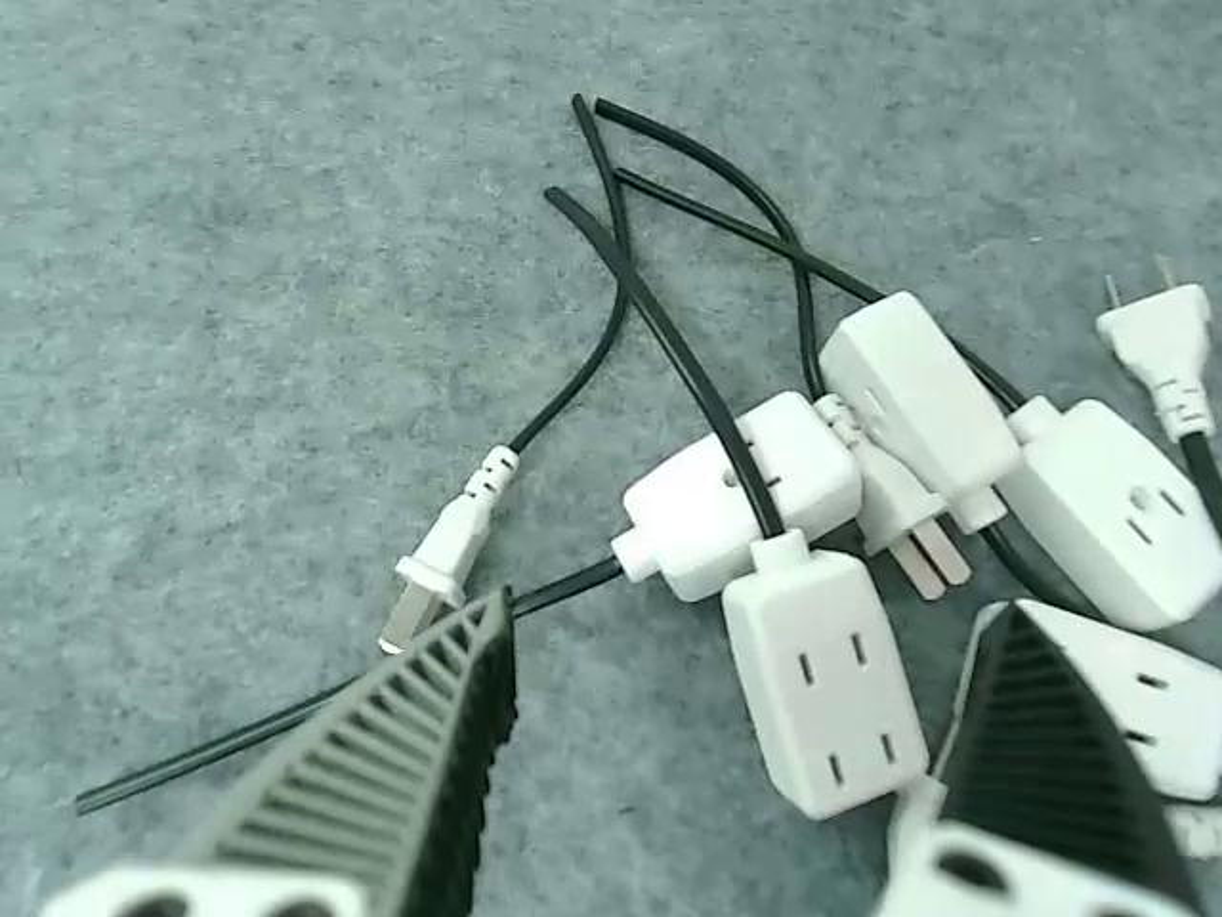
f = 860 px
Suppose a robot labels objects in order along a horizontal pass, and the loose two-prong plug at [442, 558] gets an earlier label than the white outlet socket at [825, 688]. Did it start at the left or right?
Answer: left
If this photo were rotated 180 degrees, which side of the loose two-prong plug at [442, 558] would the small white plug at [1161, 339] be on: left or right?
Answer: left
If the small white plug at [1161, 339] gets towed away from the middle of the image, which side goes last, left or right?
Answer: left
